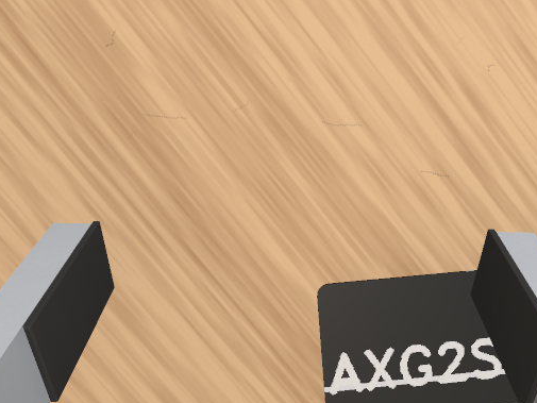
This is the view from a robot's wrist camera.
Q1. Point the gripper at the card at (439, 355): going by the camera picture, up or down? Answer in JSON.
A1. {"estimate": "down"}

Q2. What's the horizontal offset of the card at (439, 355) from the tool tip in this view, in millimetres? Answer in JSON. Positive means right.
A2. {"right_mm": 39}

